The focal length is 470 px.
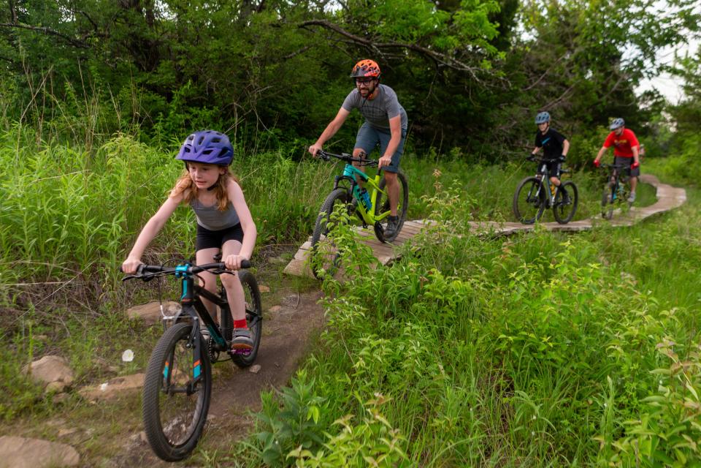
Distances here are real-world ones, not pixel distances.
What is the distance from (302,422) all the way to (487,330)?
1.68 metres

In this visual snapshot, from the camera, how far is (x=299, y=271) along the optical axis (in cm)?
545

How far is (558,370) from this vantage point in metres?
3.35

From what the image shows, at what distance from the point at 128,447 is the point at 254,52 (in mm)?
6616

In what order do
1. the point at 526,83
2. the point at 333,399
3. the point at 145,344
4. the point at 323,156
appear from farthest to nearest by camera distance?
the point at 526,83, the point at 323,156, the point at 145,344, the point at 333,399

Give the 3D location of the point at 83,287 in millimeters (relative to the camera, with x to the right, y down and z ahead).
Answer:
(-2388, 474, 4219)

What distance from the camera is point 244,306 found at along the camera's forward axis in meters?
3.49

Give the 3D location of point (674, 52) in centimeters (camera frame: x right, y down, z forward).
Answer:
(1226, -687, 1784)

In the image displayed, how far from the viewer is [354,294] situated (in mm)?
4168

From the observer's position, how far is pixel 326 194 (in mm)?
7301

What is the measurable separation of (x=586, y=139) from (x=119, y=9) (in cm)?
1413

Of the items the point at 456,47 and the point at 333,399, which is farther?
the point at 456,47

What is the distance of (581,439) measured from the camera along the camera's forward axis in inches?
113

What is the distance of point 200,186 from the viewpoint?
311 centimetres

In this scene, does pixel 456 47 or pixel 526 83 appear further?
pixel 526 83

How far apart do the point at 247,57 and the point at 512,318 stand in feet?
20.7

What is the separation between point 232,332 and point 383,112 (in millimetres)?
3218

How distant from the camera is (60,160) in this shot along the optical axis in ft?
17.2

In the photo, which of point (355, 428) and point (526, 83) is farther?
point (526, 83)

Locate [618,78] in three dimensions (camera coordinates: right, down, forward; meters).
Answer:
(10.35, -6.00, 18.23)

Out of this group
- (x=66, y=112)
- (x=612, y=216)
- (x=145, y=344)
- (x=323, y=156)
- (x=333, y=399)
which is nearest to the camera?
(x=333, y=399)

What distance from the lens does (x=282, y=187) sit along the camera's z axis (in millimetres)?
6789

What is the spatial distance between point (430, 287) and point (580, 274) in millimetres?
1193
